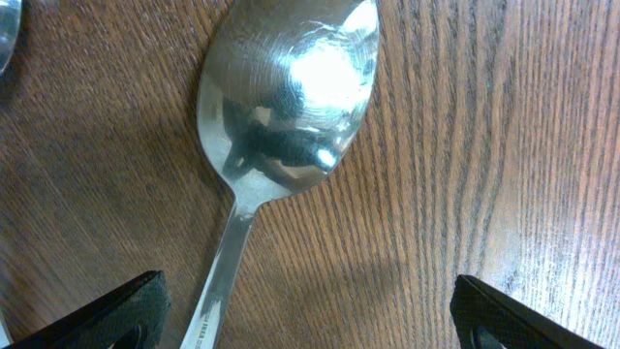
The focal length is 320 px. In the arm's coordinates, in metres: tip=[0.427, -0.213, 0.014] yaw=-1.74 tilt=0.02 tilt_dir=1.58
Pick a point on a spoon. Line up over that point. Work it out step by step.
Spoon: at (287, 80)
Spot straight below the gripper: (307, 247)
Offset right in the picture ≈ -0.006 m
Offset up in the picture ≈ 0.059 m
Picture right, in the arm's axes = (cos(yaw), sin(yaw)) = (cos(-1.74), sin(-1.74)) = (-0.168, -0.986)
Picture up, in the arm's axes = (-sin(yaw), cos(yaw)) = (0.986, -0.168)
Move = offset right × picture right + offset up × picture up = -0.006 × (-0.168, -0.986) + 0.059 × (0.986, -0.168) = (0.059, -0.004) m
New position = tip + move = (0.427, -0.213) + (0.059, -0.004) = (0.486, -0.217) m
Distance to move = √(0.059² + (-0.004)²) = 0.059 m
Lined up to begin with (within 0.02 m)? 0.059 ≥ 0.02, so no
